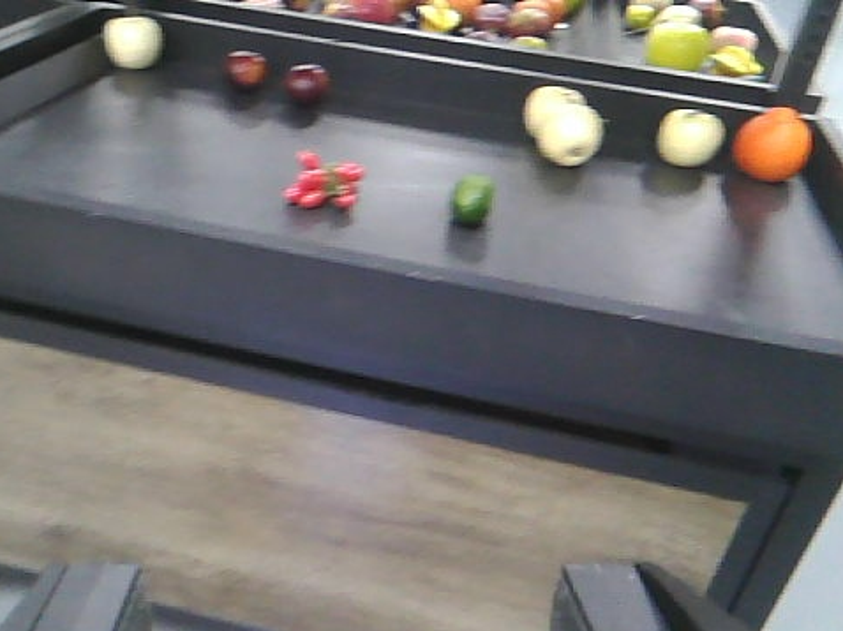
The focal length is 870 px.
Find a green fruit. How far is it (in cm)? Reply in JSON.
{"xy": [471, 201], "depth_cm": 100.0}
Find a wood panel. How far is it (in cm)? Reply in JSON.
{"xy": [313, 494], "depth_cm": 104.0}
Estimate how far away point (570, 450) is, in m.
0.918
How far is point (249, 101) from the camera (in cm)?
131.4
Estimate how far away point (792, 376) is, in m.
0.738
